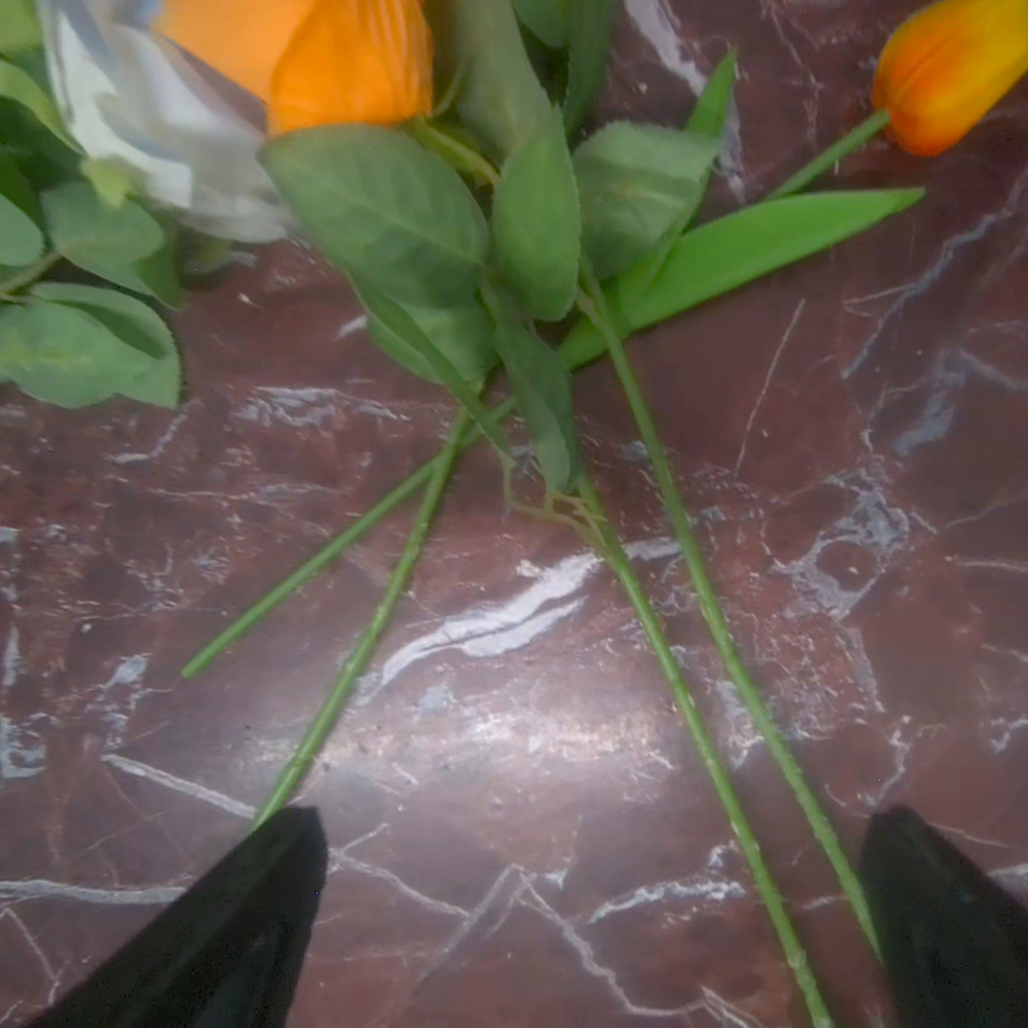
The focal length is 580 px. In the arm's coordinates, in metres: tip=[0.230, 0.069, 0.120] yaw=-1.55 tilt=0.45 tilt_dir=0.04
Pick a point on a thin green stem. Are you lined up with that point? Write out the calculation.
Thin green stem: pixel (360, 654)
Where the gripper would land: (595, 650)
Gap right in the image ≈ -0.085 m
Gap up in the image ≈ -0.002 m
Image right, in the arm's axes = (cos(yaw), sin(yaw)) = (cos(-1.55), sin(-1.55)) = (0.021, -1.000)
Image up, in the arm's axes = (-sin(yaw), cos(yaw)) = (1.000, 0.021)
Move = gap right × image right + gap up × image up = -0.085 × (0.021, -1.000) + (-0.002) × (1.000, 0.021) = (-0.004, 0.085) m
Goal = tip + move = (0.230, 0.069) + (-0.004, 0.085) = (0.226, 0.154) m
Distance to move = √((-0.004)² + 0.085²) = 0.085 m
Lined up (within 0.02 m)? 0.085 ≥ 0.02, so no
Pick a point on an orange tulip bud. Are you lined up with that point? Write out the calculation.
Orange tulip bud: pixel (959, 51)
Where the gripper would land: (595, 650)
Gap right in the image ≈ 0.105 m
Gap up in the image ≈ 0.173 m
Image right, in the arm's axes = (cos(yaw), sin(yaw)) = (cos(-1.55), sin(-1.55)) = (0.021, -1.000)
Image up, in the arm's axes = (-sin(yaw), cos(yaw)) = (1.000, 0.021)
Move = gap right × image right + gap up × image up = 0.105 × (0.021, -1.000) + 0.173 × (1.000, 0.021) = (0.175, -0.101) m
Goal = tip + move = (0.230, 0.069) + (0.175, -0.101) = (0.405, -0.032) m
Distance to move = √(0.175² + (-0.101)²) = 0.202 m
Lined up (within 0.02 m)? 0.202 ≥ 0.02, so no
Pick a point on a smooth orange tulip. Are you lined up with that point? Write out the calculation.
Smooth orange tulip: pixel (355, 66)
Where the gripper would land: (595, 650)
Gap right in the image ≈ -0.061 m
Gap up in the image ≈ 0.151 m
Image right, in the arm's axes = (cos(yaw), sin(yaw)) = (cos(-1.55), sin(-1.55)) = (0.021, -1.000)
Image up, in the arm's axes = (-sin(yaw), cos(yaw)) = (1.000, 0.021)
Move = gap right × image right + gap up × image up = -0.061 × (0.021, -1.000) + 0.151 × (1.000, 0.021) = (0.150, 0.064) m
Goal = tip + move = (0.230, 0.069) + (0.150, 0.064) = (0.380, 0.133) m
Distance to move = √(0.150² + 0.064²) = 0.163 m
Lined up (within 0.02 m)? 0.163 ≥ 0.02, so no
